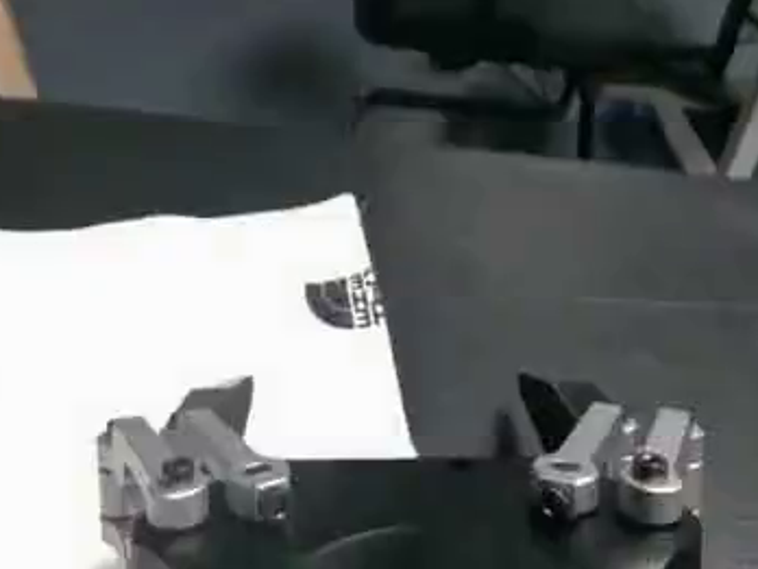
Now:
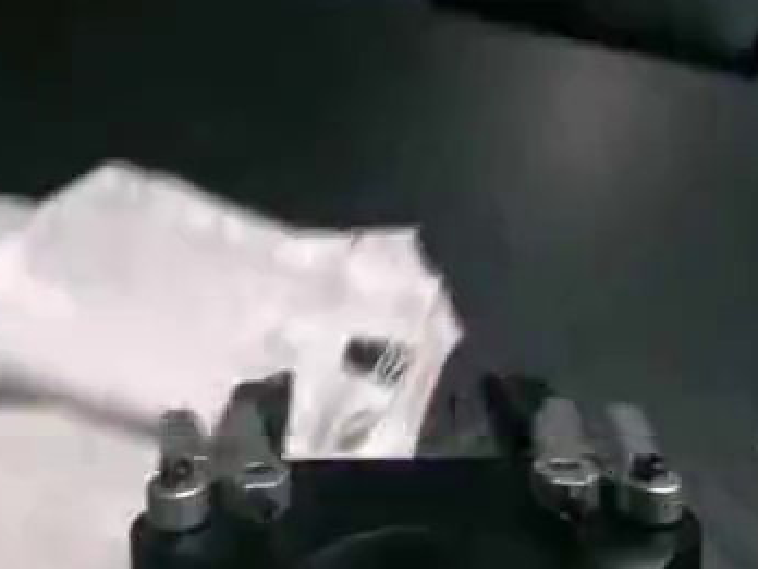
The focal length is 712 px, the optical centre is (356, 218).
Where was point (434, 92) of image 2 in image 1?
[421, 331]
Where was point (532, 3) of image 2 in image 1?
[488, 30]
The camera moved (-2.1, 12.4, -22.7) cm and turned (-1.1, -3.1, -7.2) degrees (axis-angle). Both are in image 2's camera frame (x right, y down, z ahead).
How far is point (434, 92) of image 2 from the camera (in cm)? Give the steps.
Same point in image 1: (421, 331)
Lens distortion: small
Corrected for the turn = (421, 331) rotated by (1.1, 3.1, 7.2) degrees = (446, 327)
Parallax in y = 327 - 92 = 235 px
Pixels from centre = 327 - 218 = 109 px
Depth = (focal length · move down - pixels from centre · move ahead) / parallax = (712 · 12.4 - 109 · (-22.7)) / 235 = (8828.8 - (-2474.3)) / 235 = 11303.1 / 235 = 48.1 cm
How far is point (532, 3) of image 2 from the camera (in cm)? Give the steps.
Same point in image 1: (488, 30)
Lens distortion: small
Corrected for the turn = (488, 30) rotated by (1.1, 3.1, 7.2) degrees = (553, 34)
Parallax in y = 34 - 3 = 31 px
Pixels from centre = 34 - 218 = -184 px
Depth = (focal length · move down - pixels from centre · move ahead) / parallax = (712 · 12.4 - (-184) · (-22.7)) / 31 = (8828.8 - 4176.8) / 31 = 4652 / 31 = 150.1 cm
